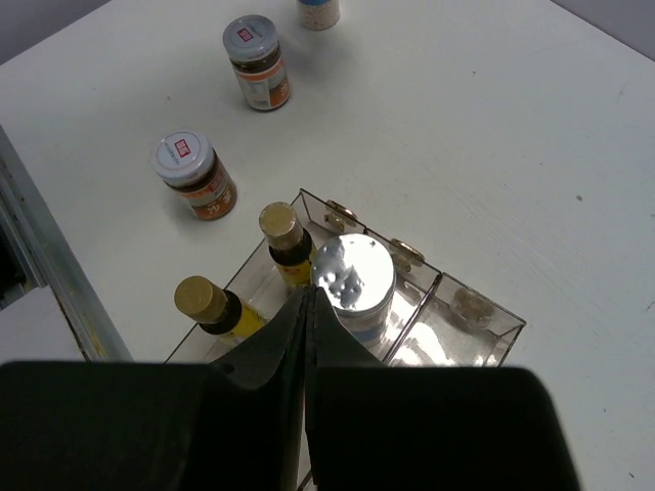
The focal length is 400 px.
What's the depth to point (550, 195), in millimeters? 439 millimeters.
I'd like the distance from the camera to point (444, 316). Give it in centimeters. 40.2 centimeters.
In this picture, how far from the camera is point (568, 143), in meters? 0.461 meters.
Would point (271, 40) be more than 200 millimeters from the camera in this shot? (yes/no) Yes.
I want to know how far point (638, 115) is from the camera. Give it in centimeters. 46.5 centimeters.
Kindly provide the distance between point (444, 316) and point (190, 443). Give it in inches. 15.6 inches.
